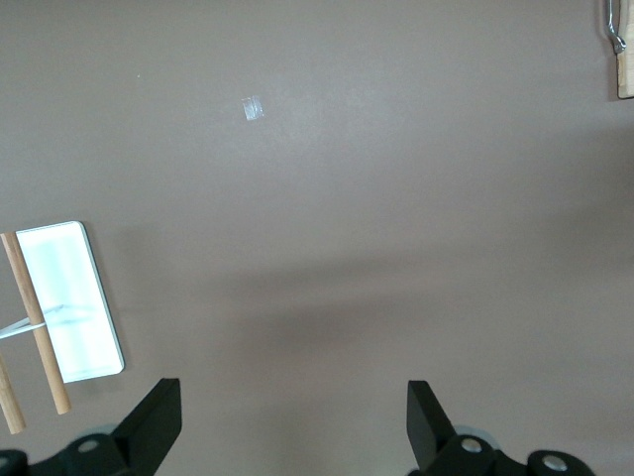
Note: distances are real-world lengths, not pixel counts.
Point (161, 431) and point (448, 185) sit about 50.7 centimetres from each other.
Point (120, 413) has a depth from the camera of 61.1 centimetres.
The depth at point (614, 142) is 54.5 centimetres.
